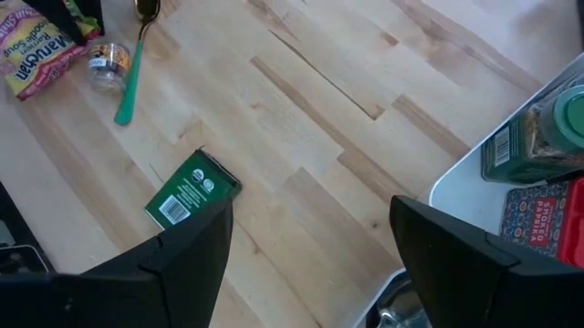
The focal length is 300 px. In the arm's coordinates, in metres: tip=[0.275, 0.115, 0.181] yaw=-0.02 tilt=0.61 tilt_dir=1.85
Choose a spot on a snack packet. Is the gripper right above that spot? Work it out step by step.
Snack packet: pixel (39, 50)
Spot straight below the gripper: (340, 222)
Error right in the picture ≈ -0.339 m
Error up in the picture ≈ 0.195 m
Picture right, in the arm's axes = (cos(yaw), sin(yaw)) = (cos(-0.02), sin(-0.02)) = (1.000, -0.020)
Picture up, in the arm's axes = (-sin(yaw), cos(yaw)) = (0.020, 1.000)
Move = error right * picture right + error up * picture up = -0.339 * (1.000, -0.020) + 0.195 * (0.020, 1.000) = (-0.335, 0.202) m
Goal = tip + move = (0.275, 0.115) + (-0.335, 0.202) = (-0.060, 0.317) m
Length of the move = sqrt((-0.335)^2 + 0.202^2) = 0.391 m
Lined up (within 0.02 m)? 0.391 >= 0.02, so no
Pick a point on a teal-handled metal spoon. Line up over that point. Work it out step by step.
Teal-handled metal spoon: pixel (144, 15)
Spot straight below the gripper: (340, 222)
Error right in the picture ≈ -0.241 m
Error up in the picture ≈ 0.262 m
Picture right, in the arm's axes = (cos(yaw), sin(yaw)) = (cos(-0.02), sin(-0.02)) = (1.000, -0.020)
Picture up, in the arm's axes = (-sin(yaw), cos(yaw)) = (0.020, 1.000)
Move = error right * picture right + error up * picture up = -0.241 * (1.000, -0.020) + 0.262 * (0.020, 1.000) = (-0.236, 0.267) m
Goal = tip + move = (0.275, 0.115) + (-0.236, 0.267) = (0.039, 0.382) m
Length of the move = sqrt((-0.236)^2 + 0.267^2) = 0.356 m
Lined up to begin with (within 0.02 m)? 0.356 >= 0.02, so no
